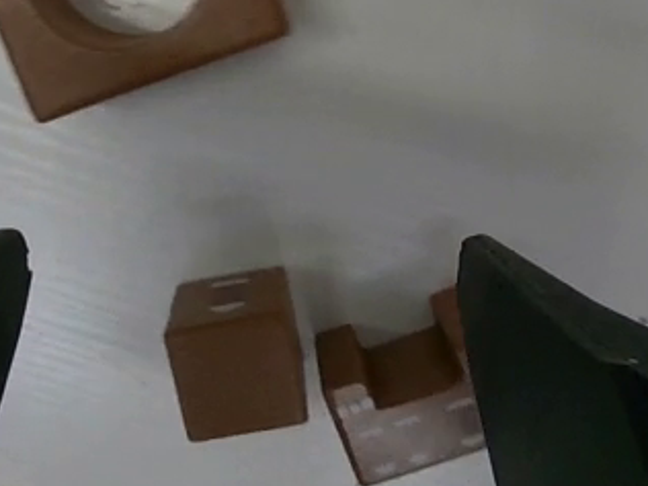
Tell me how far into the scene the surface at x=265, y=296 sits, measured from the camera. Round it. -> 20 cm.
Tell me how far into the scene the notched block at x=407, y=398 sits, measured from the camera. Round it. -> 20 cm.
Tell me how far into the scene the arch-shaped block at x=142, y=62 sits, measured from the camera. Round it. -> 17 cm.
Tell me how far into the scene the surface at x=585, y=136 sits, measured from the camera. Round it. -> 21 cm.
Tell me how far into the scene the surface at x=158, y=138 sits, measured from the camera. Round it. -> 20 cm.
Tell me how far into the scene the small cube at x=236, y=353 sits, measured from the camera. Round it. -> 19 cm.
